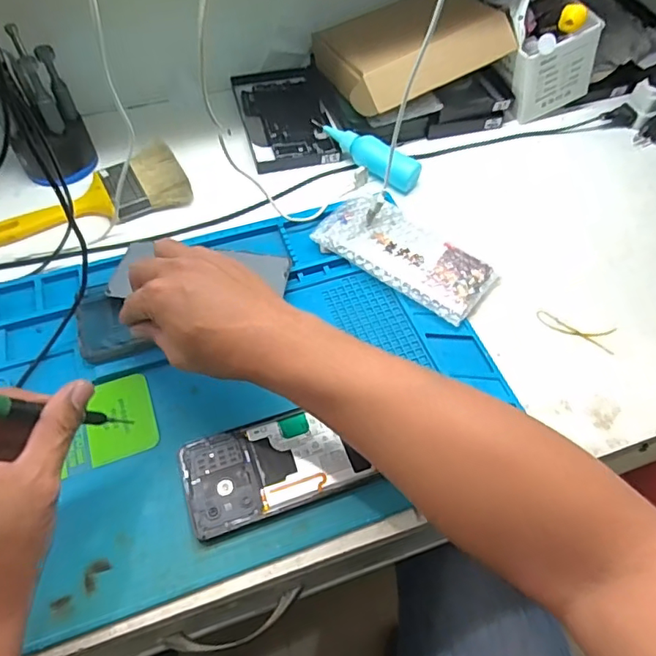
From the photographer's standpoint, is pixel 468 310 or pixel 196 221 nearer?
pixel 468 310

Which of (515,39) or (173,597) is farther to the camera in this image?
(515,39)

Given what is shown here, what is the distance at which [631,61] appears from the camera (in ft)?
2.236

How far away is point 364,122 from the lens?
0.626 metres

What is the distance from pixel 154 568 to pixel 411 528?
18.6cm

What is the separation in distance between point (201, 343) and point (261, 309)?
0.151 feet

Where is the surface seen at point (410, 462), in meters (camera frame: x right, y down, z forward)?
(0.050, 0.081, 0.320)

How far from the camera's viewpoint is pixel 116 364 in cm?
45.6

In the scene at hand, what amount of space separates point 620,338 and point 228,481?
1.231 ft

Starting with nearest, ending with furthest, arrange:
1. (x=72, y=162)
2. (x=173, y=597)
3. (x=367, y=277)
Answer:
(x=173, y=597) < (x=367, y=277) < (x=72, y=162)

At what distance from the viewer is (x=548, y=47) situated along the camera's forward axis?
59.3cm

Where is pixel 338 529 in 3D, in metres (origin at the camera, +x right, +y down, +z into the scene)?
(0.008, 0.149, 0.390)

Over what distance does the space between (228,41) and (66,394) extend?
528mm

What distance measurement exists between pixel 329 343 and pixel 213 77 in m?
0.490

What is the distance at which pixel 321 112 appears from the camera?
0.669 meters

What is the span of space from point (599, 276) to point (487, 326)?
136 mm

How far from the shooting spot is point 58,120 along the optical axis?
21.66 inches

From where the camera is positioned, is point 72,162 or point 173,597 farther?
point 72,162

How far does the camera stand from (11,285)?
0.498m

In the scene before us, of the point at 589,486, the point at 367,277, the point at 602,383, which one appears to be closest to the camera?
the point at 589,486

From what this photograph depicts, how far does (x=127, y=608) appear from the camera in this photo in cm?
35.8

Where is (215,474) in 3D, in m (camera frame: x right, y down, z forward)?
(-0.086, 0.111, 0.402)

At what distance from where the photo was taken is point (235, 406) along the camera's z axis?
1.444 ft
